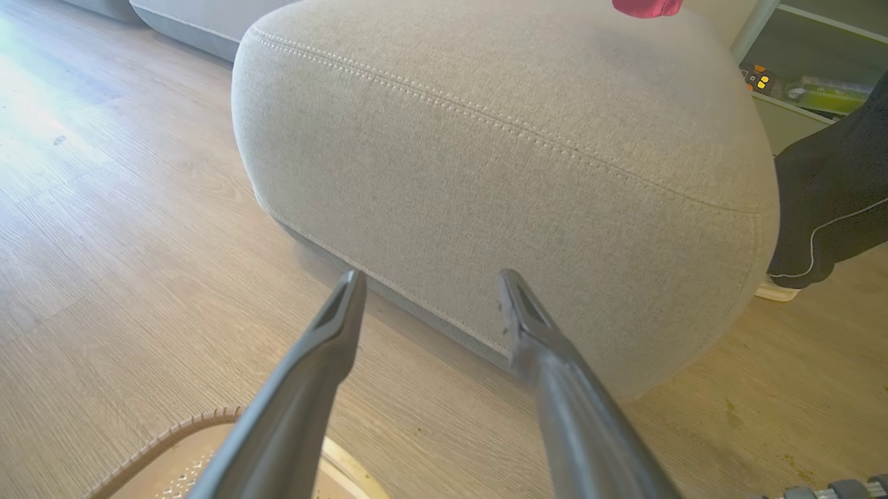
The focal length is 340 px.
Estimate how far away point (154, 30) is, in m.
1.195
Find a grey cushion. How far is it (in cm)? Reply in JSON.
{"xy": [479, 137], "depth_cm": 26.5}
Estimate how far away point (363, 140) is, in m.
0.312
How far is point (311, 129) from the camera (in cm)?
33.7
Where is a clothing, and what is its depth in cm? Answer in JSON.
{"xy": [818, 244], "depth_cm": 52.9}
